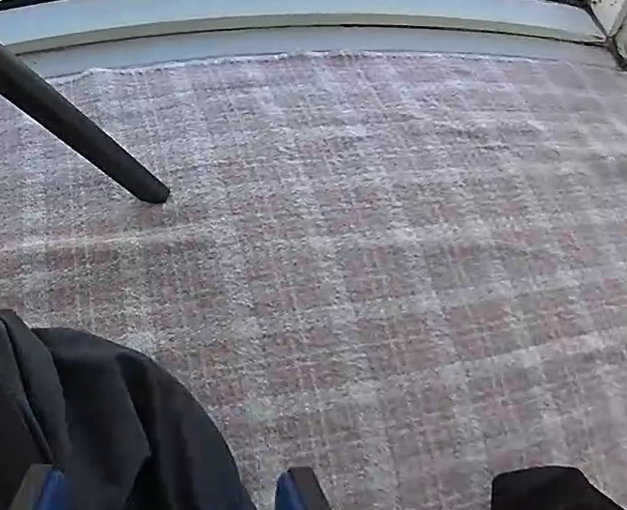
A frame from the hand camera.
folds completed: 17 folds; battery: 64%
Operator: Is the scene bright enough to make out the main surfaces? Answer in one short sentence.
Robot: Yes, the scene is lit well enough to see the main surfaces clearly.
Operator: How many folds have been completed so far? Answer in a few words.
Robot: 17 folds completed
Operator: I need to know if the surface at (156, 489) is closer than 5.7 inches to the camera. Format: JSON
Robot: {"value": false}
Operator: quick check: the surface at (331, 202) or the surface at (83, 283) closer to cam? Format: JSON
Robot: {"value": "surface at (83, 283)"}
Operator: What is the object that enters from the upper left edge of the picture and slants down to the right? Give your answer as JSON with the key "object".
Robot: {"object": "dark rod or pole"}
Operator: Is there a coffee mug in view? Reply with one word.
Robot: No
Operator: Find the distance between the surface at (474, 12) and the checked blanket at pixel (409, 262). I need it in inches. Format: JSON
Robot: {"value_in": 10.7}
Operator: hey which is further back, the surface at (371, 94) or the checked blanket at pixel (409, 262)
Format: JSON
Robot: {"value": "surface at (371, 94)"}
